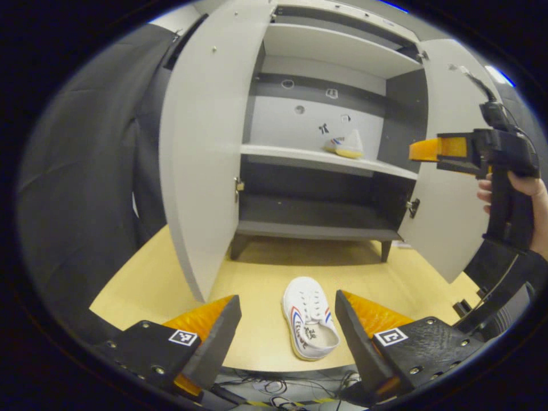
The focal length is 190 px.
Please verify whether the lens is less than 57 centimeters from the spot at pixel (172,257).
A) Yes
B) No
A)
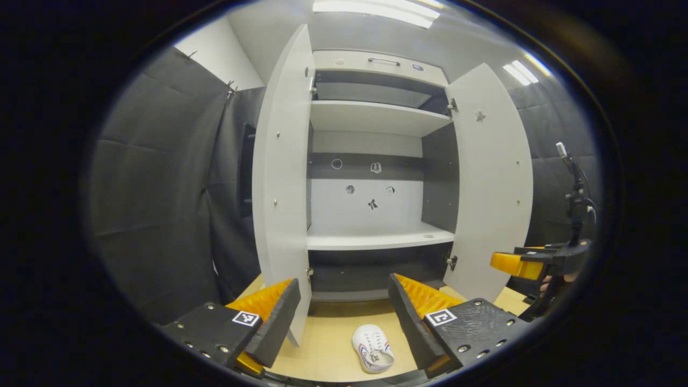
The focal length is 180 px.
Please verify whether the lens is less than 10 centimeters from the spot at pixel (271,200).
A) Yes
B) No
B)
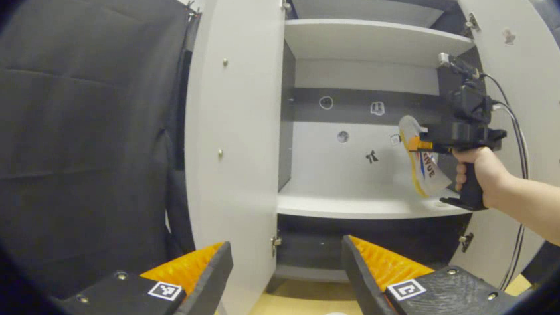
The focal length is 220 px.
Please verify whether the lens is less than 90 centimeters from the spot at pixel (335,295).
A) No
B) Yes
B)
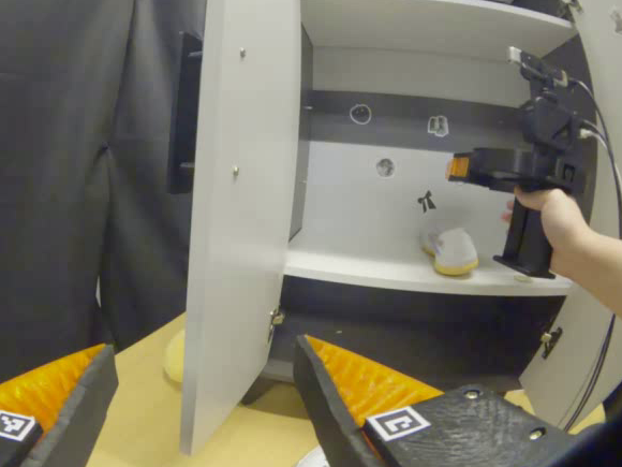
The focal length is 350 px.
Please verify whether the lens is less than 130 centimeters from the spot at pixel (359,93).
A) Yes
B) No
A)
